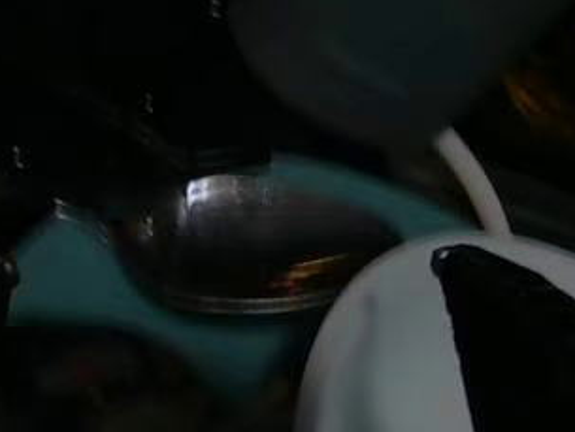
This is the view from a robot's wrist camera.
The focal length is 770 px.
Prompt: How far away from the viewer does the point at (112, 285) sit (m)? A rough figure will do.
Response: Roughly 0.18 metres.

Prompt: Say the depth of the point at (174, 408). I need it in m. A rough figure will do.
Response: Roughly 0.16 metres.

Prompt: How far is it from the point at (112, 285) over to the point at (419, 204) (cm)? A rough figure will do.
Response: Roughly 10 centimetres.

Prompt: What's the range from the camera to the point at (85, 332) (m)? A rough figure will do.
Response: Roughly 0.17 metres.

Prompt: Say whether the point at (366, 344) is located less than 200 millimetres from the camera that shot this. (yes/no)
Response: Yes.

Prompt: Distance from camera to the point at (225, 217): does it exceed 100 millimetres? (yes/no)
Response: Yes.

